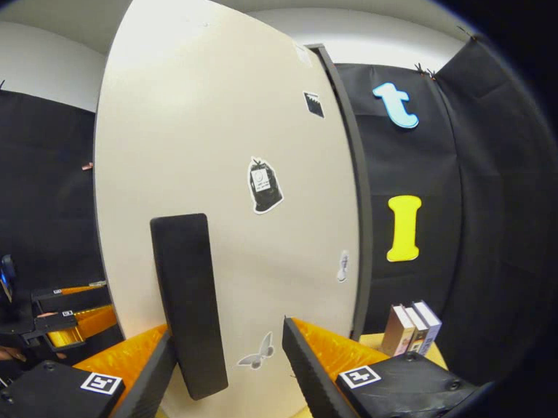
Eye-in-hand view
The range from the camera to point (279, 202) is 0.20 m.
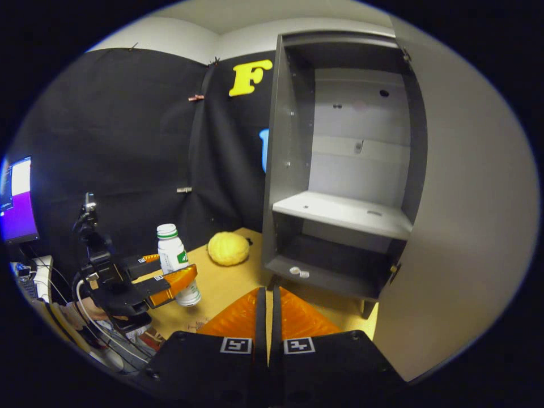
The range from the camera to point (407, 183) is 0.43 m.
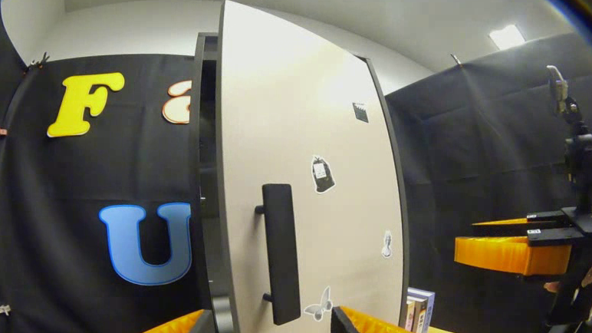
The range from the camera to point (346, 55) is 0.45 m.
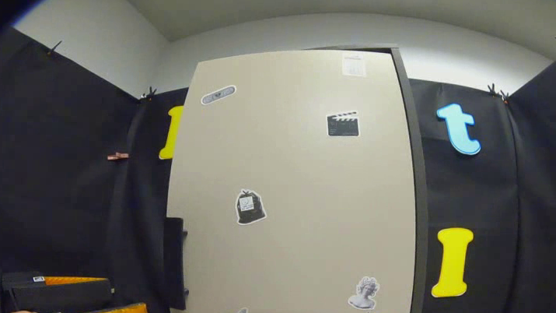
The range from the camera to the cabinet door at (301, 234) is 0.27 m.
